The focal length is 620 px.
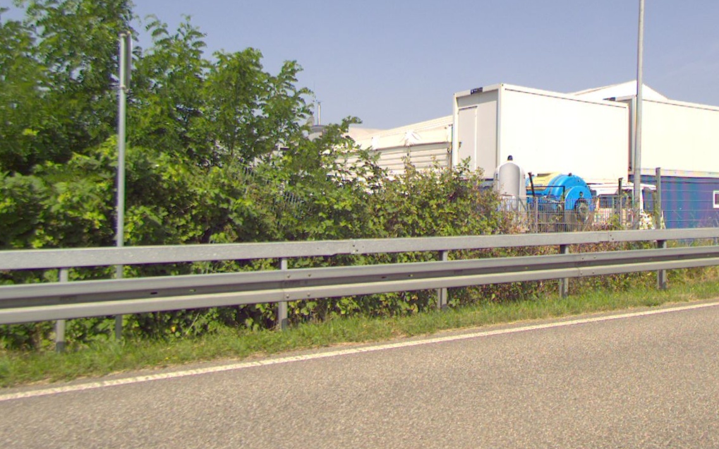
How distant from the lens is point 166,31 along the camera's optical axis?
30.5 ft

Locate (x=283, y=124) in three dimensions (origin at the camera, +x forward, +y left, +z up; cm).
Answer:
(937, 112, 145)

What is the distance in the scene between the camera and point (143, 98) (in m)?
9.13

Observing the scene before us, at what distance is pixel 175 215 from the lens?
7.79 metres

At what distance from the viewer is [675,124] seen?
75.2 ft

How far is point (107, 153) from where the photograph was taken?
23.5 feet

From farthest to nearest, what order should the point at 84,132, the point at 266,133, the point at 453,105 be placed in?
1. the point at 453,105
2. the point at 266,133
3. the point at 84,132

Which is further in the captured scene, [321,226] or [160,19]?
[160,19]

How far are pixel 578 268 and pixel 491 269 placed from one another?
142cm

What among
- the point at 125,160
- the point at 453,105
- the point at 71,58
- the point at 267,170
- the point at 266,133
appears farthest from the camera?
the point at 453,105

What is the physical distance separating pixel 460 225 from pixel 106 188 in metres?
4.83

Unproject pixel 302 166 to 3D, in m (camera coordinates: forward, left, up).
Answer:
(9.96, 0.89, 0.89)

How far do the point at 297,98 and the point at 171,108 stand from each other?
1718 mm

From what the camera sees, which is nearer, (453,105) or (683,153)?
(453,105)

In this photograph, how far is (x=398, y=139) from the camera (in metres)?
23.4

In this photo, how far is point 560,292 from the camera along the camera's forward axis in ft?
27.3

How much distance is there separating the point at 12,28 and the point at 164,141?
237 centimetres

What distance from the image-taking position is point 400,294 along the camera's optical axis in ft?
30.2

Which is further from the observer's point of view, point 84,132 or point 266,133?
point 266,133

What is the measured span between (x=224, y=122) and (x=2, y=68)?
3.07 m

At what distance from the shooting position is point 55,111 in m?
7.93

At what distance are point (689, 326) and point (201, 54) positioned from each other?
8228 millimetres

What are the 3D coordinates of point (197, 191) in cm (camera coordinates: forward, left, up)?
(756, 191, 39)
